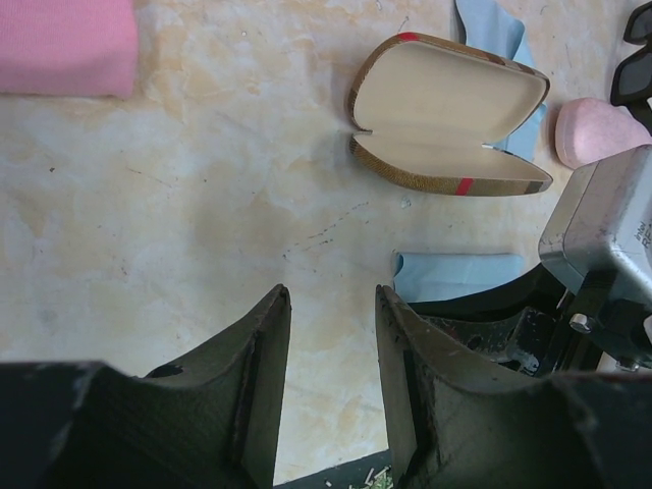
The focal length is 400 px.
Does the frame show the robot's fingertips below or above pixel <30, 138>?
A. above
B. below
B. below
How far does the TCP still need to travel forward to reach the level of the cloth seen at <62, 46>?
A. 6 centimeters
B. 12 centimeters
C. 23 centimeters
A. 6 centimeters
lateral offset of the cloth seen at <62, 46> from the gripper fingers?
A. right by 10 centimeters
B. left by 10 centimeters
B. left by 10 centimeters
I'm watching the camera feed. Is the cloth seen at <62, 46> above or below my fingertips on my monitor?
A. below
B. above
B. above
